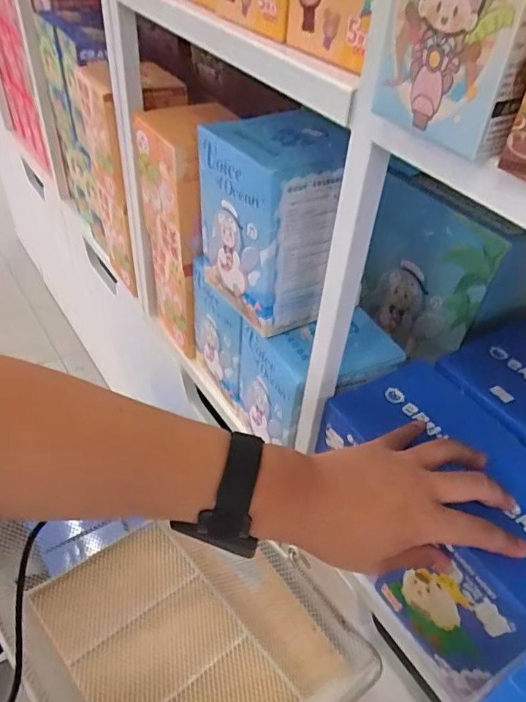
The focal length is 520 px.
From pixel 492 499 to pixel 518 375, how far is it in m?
0.19

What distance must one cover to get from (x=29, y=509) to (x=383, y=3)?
1.122 ft

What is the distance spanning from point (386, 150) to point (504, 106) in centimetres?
9.1

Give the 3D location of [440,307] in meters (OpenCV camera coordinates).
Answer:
(0.207, -0.047, 0.616)

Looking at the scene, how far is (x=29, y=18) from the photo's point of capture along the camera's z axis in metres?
0.87

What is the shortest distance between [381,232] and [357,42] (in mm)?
321

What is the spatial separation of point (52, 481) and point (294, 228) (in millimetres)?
287

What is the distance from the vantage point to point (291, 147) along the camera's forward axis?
0.50 metres

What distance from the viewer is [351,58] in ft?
1.20

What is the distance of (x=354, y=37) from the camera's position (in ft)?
1.17

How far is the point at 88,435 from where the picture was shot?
32.3 centimetres

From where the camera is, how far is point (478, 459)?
1.354 ft

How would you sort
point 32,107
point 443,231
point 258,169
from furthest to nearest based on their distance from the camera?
1. point 32,107
2. point 443,231
3. point 258,169

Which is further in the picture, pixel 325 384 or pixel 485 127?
pixel 325 384

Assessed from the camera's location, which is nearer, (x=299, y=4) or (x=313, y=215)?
(x=299, y=4)

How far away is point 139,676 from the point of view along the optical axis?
51.6cm

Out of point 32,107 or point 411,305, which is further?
point 32,107

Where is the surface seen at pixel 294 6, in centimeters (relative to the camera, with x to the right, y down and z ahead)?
(2.2, -22.2, 38.4)

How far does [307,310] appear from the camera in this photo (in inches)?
20.95

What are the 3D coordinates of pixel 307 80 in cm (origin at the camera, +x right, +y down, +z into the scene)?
(3.1, -17.5, 37.8)

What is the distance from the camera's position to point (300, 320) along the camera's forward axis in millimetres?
537

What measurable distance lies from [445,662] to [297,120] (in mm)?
523

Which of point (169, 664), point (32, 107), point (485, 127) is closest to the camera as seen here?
point (485, 127)
